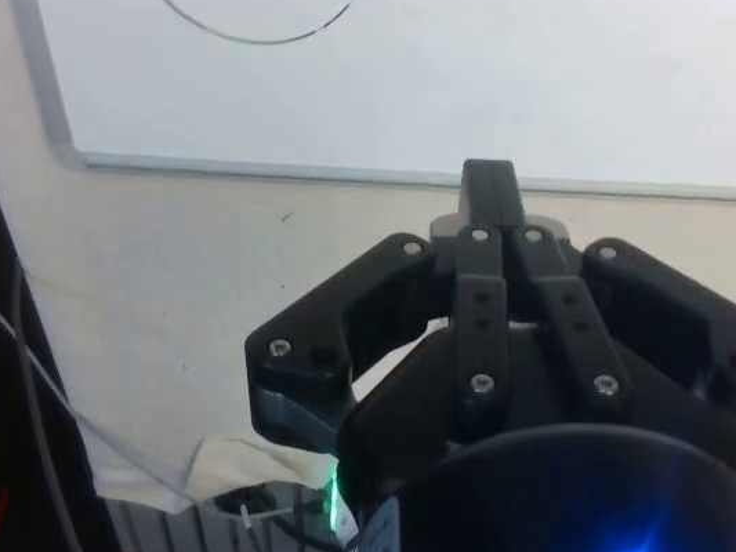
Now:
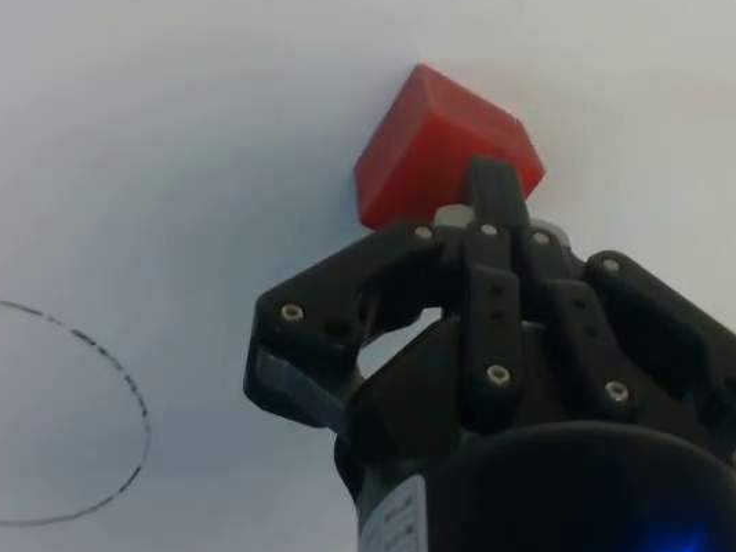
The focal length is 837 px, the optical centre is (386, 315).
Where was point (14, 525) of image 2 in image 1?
[225, 42]
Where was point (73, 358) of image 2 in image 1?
out of view
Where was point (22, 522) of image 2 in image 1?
[233, 41]
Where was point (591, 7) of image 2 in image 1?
out of view
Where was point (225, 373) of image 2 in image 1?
out of view
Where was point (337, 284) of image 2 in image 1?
moved
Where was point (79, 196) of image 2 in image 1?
out of view
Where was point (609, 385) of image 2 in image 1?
moved
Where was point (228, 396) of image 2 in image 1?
out of view
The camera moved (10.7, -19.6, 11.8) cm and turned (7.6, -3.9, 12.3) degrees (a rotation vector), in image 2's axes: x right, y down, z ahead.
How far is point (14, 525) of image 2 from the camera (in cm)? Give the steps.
Same point in image 1: (225, 42)
Lens distortion: small
With the camera's turn undone = (225, 42) rotated by (-7.6, 3.9, -12.3) degrees = (247, 195)
Parallax in y = 195 - 525 = -330 px
Pixels from centre = 195 - 315 = -120 px
Depth = (focal length * move down - pixels from centre * move ahead) / parallax = (837 * (-19.6) - (-120) * 11.8) / (-330) = (-16405.2 - (-1416)) / (-330) = -14989.2 / (-330) = 45.4 cm
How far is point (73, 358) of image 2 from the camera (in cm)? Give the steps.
Same point in image 1: out of view, so can't triangulate
Depth ≈ 39.3 cm
